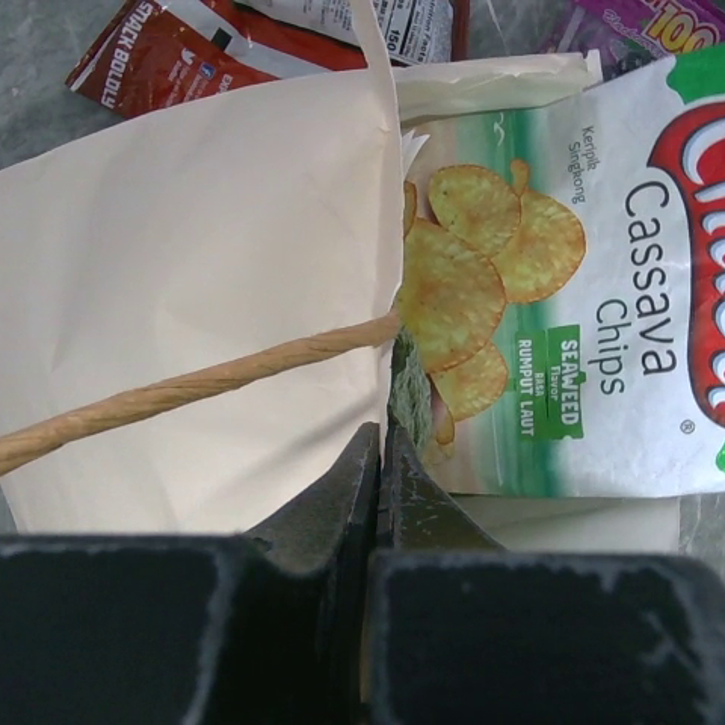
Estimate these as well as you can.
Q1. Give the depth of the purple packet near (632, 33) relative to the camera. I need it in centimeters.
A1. Estimated at 38.7cm.

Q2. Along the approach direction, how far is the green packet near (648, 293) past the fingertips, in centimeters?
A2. That'd be 10.4cm.

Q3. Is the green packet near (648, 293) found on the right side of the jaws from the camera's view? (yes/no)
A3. yes

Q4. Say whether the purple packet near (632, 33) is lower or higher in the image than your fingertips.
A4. The purple packet near (632, 33) is higher in the image.

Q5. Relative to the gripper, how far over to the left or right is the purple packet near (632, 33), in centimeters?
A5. Something like 14.1cm to the right.

